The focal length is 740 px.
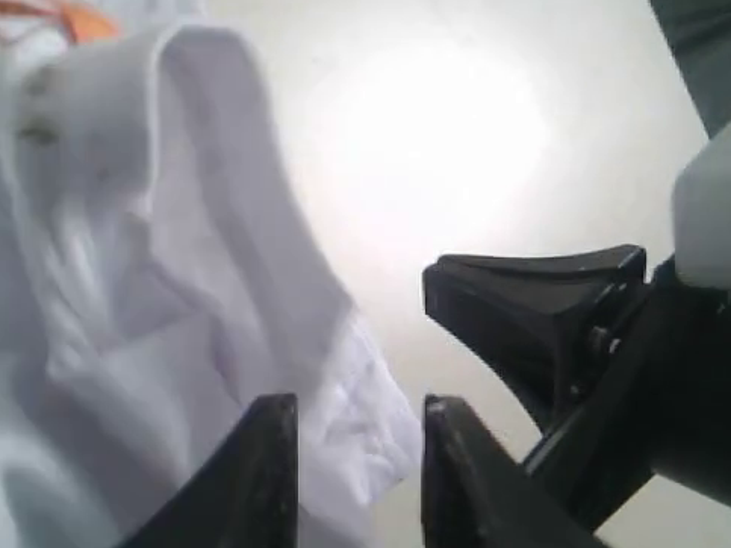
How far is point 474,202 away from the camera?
16.01 inches

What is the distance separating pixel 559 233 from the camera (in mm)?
459

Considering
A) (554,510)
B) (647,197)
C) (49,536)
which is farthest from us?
(647,197)

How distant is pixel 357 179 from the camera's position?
1.142 ft

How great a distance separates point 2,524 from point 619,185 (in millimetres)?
449

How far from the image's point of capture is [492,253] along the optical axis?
0.41 metres

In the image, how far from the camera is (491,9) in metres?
0.47

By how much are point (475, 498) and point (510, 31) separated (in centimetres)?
43.8

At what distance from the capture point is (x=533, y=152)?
46.1cm

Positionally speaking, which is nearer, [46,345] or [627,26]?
[46,345]

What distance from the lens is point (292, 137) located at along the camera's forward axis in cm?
32.6

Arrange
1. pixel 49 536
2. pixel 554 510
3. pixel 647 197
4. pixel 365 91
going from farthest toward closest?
pixel 647 197
pixel 365 91
pixel 49 536
pixel 554 510

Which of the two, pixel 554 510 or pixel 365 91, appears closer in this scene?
pixel 554 510

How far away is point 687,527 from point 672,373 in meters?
0.34

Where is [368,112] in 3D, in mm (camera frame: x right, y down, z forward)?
(1, -79, 364)

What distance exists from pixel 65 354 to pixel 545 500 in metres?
0.17

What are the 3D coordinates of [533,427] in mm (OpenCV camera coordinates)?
(88, 80, 393)

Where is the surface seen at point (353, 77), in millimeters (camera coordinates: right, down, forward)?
(-6, -96, 362)

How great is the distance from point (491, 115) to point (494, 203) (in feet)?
0.19

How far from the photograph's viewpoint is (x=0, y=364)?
21.2 centimetres

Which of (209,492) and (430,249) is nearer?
(209,492)

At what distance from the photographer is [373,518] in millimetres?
300

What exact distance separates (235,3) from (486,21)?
194mm
